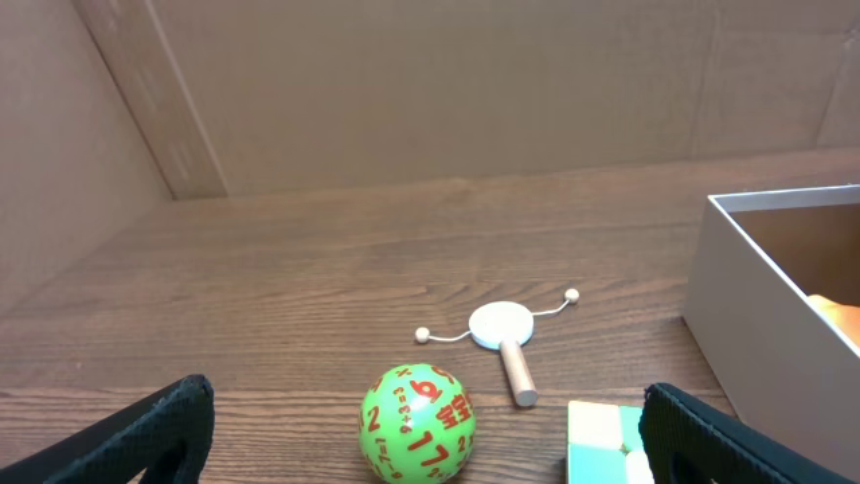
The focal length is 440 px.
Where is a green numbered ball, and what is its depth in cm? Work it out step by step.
Pixel: (417, 418)
Edges: (359, 424), (475, 424)
Size in pixels = 475 - 359 = 116 px
Real size: about 6.1 cm
Distance from the camera = focal length * real size / size in pixels = 440 * 6.1 / 116 = 23.1 cm
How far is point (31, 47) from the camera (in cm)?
49.7
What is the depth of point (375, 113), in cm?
57.5
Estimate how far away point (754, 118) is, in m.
0.53
